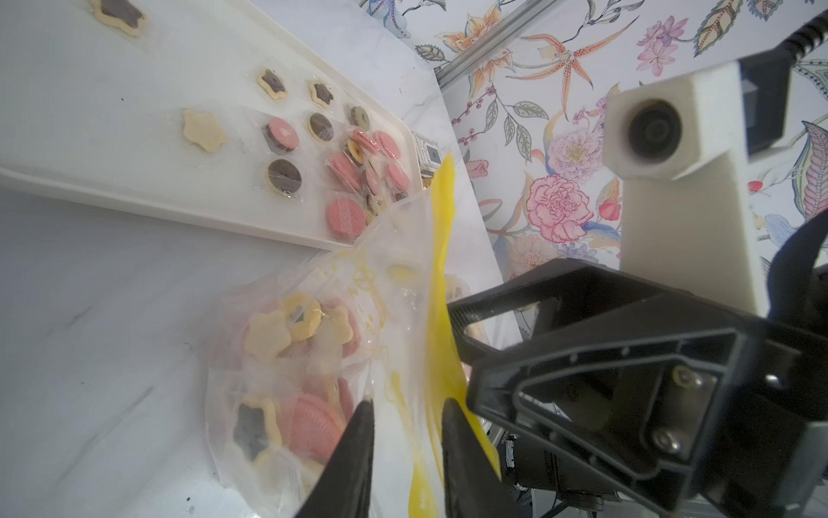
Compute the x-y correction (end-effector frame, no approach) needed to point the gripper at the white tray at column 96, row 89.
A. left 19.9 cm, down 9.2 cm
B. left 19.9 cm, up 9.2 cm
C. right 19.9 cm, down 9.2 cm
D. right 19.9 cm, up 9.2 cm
B
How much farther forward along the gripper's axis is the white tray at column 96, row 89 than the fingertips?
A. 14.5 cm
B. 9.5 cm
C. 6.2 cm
A
